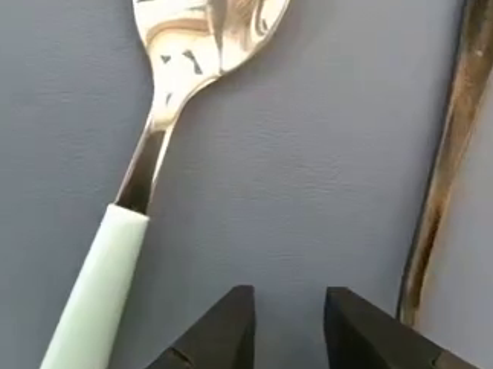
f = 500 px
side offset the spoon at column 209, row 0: 18 mm left
